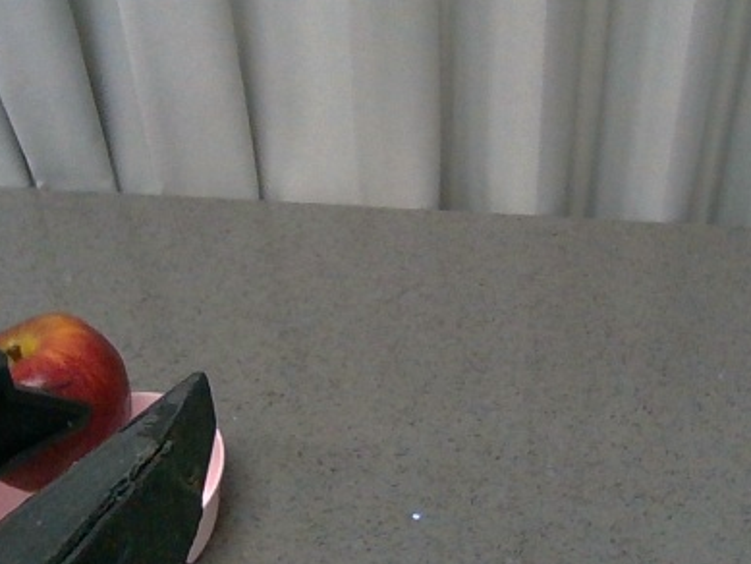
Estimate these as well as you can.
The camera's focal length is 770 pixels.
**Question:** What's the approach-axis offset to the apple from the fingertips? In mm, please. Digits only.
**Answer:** 192

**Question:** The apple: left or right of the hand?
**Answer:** left

